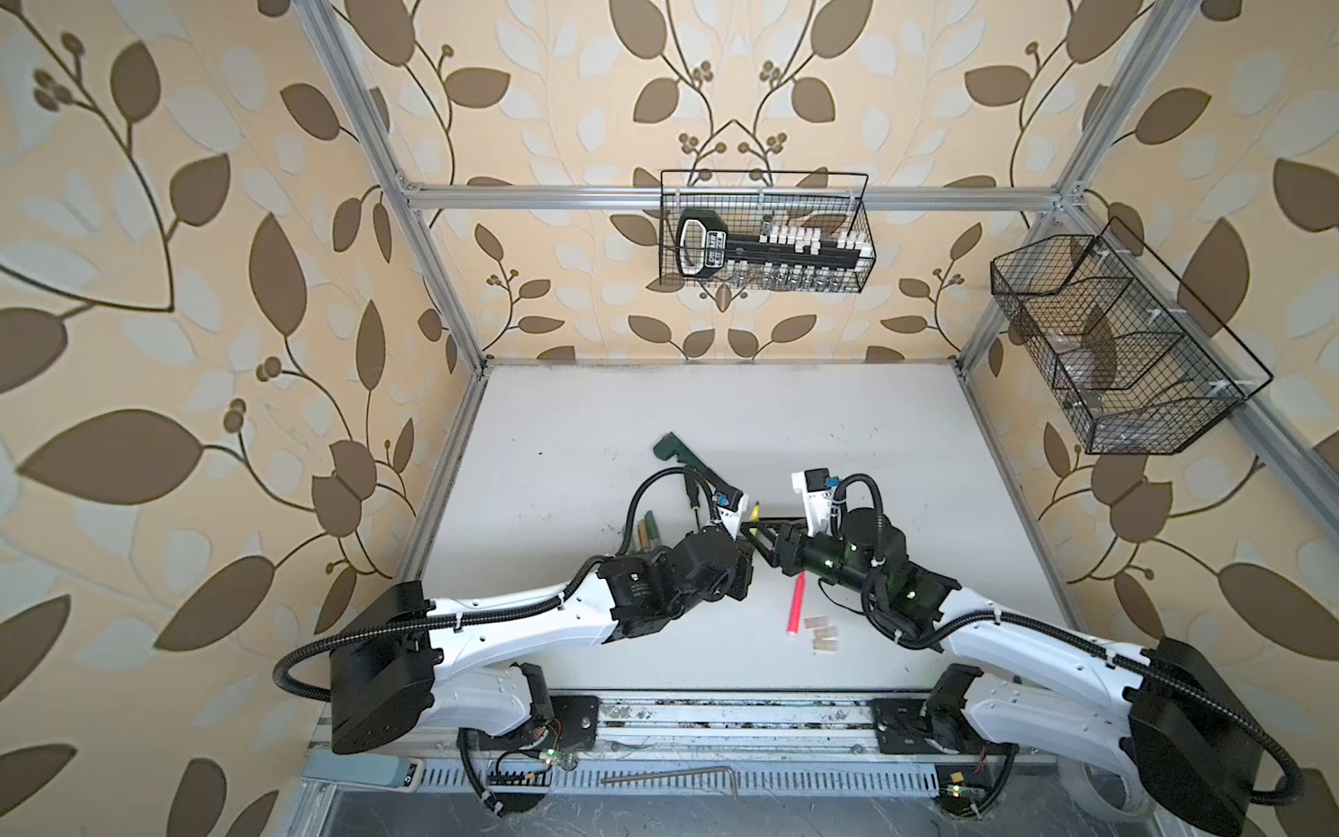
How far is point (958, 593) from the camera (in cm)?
58.5
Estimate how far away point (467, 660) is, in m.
0.441
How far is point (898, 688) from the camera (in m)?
0.791
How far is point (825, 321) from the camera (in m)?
1.178
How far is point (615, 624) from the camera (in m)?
0.532
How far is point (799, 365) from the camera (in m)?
1.222
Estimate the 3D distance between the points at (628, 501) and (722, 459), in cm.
38.0
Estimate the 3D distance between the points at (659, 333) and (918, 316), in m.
0.591
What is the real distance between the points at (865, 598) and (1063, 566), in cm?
58.6
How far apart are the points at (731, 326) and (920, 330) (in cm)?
43.3
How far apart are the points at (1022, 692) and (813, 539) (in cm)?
28.3
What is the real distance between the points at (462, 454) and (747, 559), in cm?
70.7
